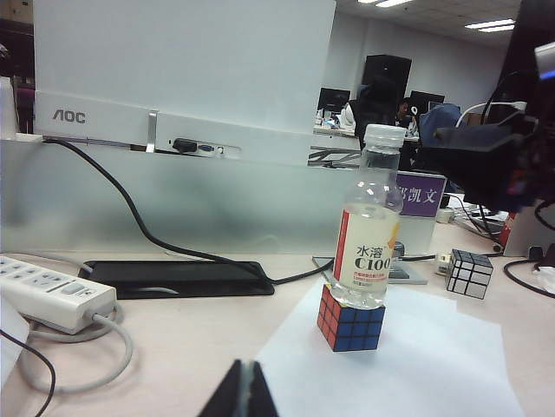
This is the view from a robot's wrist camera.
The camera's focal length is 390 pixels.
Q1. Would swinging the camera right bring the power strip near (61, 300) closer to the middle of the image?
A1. no

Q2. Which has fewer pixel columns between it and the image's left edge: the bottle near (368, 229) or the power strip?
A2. the power strip

